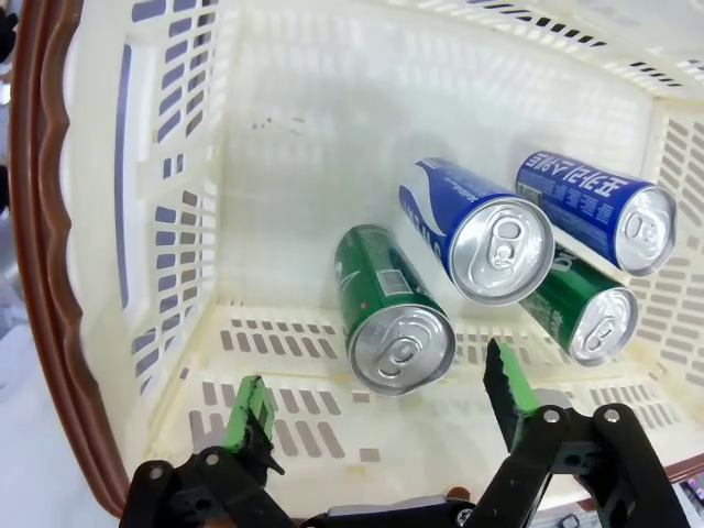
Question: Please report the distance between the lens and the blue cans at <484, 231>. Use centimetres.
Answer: 17 cm, roughly.

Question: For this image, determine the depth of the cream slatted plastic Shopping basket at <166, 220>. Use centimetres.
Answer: About 18 cm.

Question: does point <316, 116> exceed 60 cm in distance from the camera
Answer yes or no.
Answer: No.

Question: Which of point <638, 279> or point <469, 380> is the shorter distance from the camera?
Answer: Point <469, 380>, it seems.

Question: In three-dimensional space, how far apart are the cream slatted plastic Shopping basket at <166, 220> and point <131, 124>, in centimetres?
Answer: 6 cm

